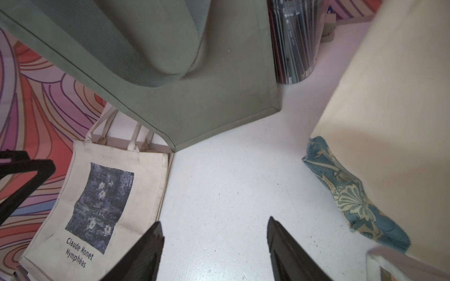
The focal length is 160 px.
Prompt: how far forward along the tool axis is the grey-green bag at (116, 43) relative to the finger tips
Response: 11.9 cm.

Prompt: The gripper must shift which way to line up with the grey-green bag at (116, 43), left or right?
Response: Left.

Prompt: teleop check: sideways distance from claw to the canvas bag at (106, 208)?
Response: 27.2 cm left.

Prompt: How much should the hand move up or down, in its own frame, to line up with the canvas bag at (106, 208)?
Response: 22.2 cm down.

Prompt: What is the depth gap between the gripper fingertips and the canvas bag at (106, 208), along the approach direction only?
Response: 21.0 cm.

